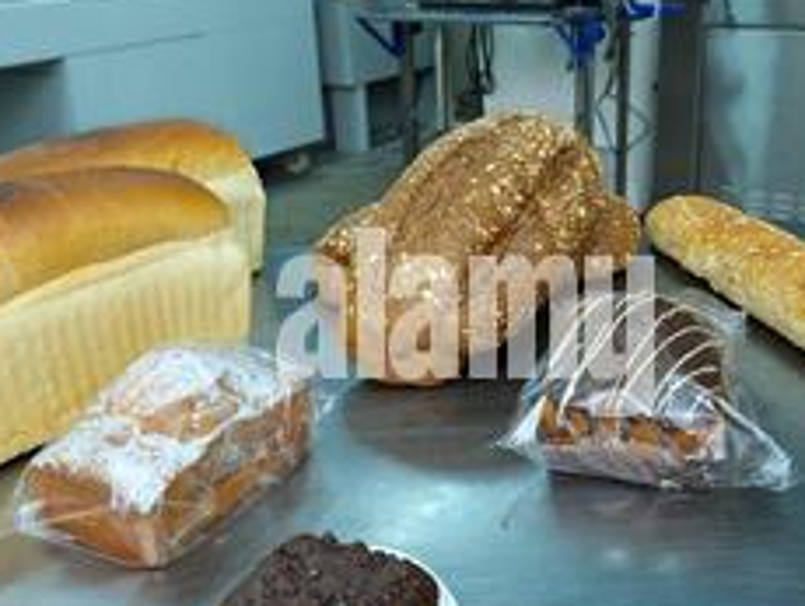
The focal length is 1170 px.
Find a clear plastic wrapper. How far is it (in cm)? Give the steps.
Position in the image: (169, 453)
Edges: (19, 530), (309, 380)
Span in the image = √((309 - 19)² + (530 - 380)²) = 326 px
True span ≈ 16.2 cm
Depth = focal length · true span / span in the image = 1170 · 16.2 / 326 = 58.1 cm
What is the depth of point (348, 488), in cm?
61.5
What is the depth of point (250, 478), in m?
0.602
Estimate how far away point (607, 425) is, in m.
0.599
